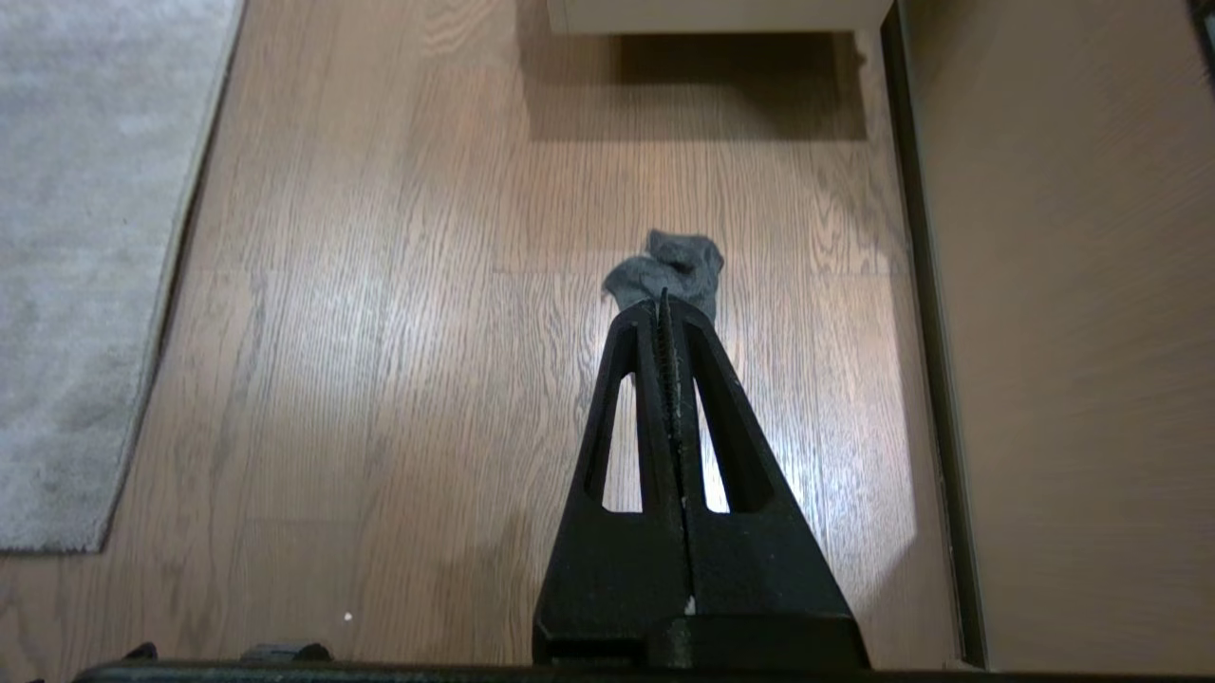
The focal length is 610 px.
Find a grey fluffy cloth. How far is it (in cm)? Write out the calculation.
Pixel: (681, 264)
Edge pixels: (616, 267), (718, 279)
Span in pixels = √((718 - 616)² + (279 - 267)²) = 103 px
Actual span ≈ 12.3 cm
Depth = focal length × actual span / span in pixels = 610 × 12.3 / 103 = 72.8 cm
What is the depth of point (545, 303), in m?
0.73
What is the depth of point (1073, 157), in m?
0.46
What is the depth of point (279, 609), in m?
0.64
